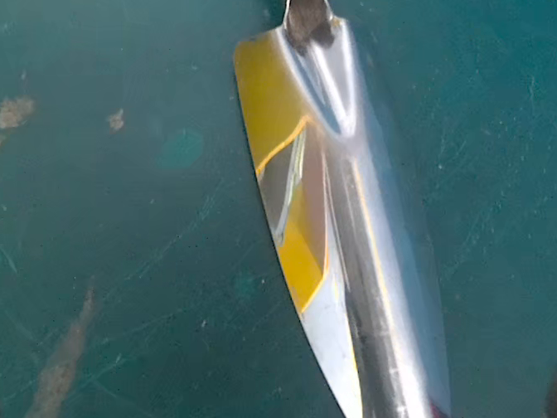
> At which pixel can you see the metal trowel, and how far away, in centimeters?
(347,227), 20.4 cm
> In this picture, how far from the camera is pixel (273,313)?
Approx. 20.4 cm.
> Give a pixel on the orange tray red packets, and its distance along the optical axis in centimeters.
No orange tray red packets in view.
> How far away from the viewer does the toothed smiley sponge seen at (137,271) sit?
Toothed smiley sponge not visible.
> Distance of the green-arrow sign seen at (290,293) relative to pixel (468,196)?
Can't see any green-arrow sign.
